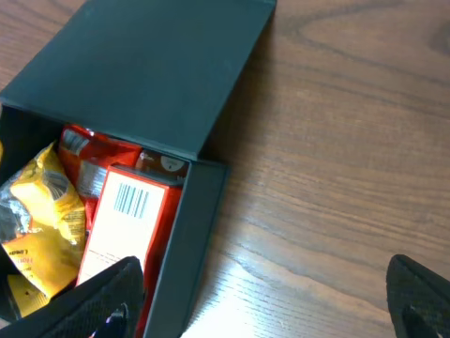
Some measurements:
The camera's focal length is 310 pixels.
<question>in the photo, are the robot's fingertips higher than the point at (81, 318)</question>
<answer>yes</answer>
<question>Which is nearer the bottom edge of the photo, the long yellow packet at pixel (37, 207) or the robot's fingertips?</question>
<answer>the robot's fingertips</answer>
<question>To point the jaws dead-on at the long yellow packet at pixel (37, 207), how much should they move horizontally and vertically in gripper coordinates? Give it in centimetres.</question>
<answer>left: 19.5 and down: 6.9</answer>
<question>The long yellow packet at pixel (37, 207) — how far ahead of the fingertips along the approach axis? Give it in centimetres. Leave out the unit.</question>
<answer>15.1</answer>
